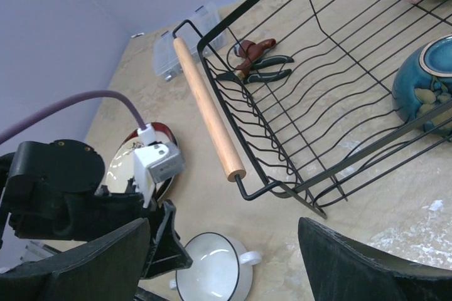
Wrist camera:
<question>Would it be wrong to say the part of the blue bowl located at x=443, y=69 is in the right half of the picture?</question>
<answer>No.</answer>
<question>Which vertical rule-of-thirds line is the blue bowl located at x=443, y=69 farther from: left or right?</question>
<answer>Left.</answer>
